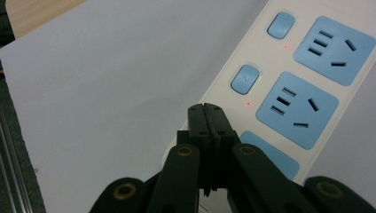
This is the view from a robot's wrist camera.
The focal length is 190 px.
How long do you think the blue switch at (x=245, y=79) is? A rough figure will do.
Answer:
18 mm
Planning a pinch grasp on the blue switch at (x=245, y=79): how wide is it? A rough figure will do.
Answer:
12 mm
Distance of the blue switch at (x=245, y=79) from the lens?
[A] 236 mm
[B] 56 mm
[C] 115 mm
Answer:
[C] 115 mm
